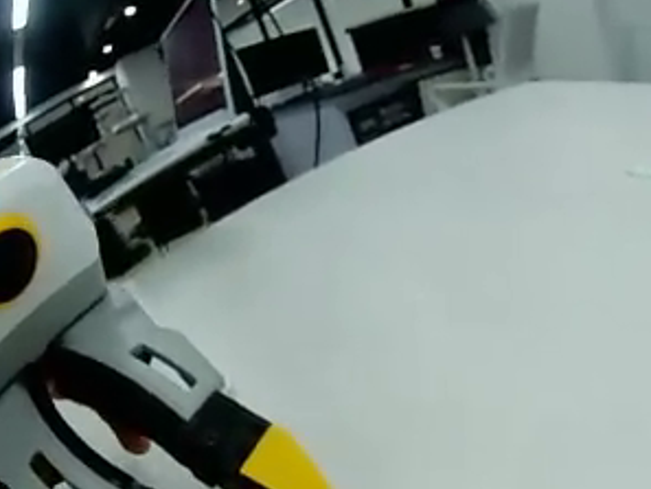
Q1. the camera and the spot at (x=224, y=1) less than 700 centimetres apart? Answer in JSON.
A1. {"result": true}

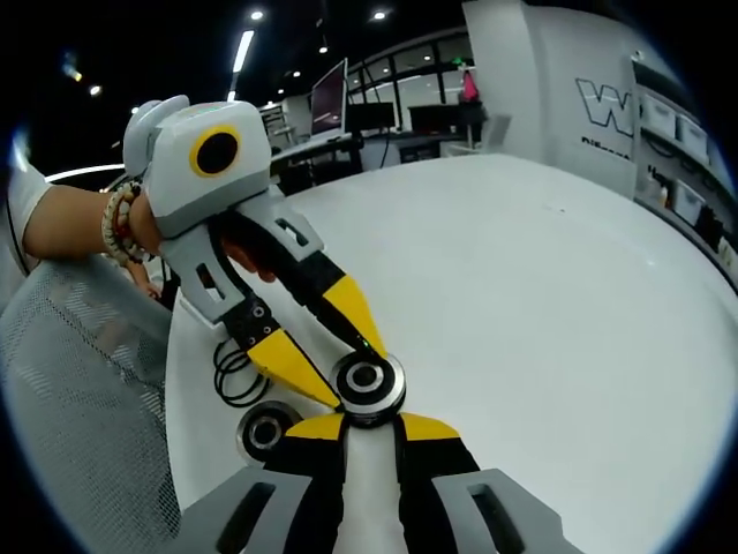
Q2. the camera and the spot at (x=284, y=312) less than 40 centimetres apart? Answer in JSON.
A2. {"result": true}

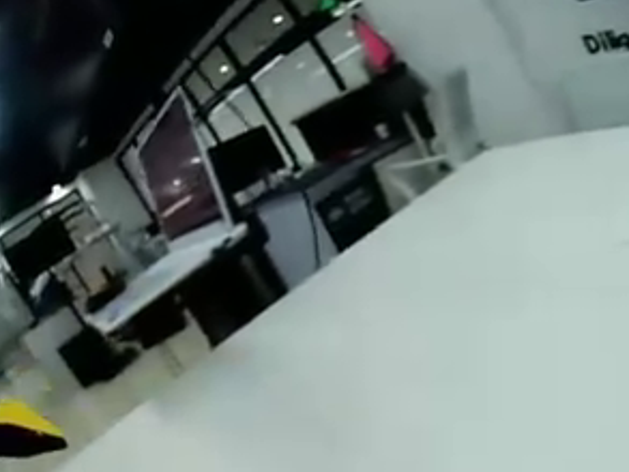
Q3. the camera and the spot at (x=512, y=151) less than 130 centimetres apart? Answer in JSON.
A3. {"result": true}

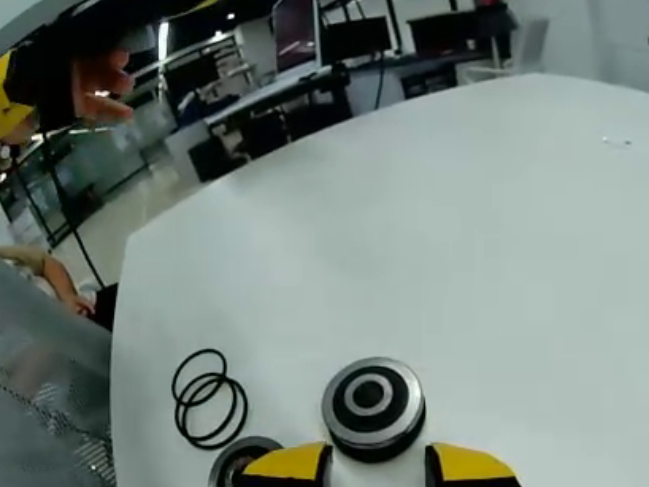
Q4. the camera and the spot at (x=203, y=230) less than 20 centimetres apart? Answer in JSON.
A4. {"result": false}

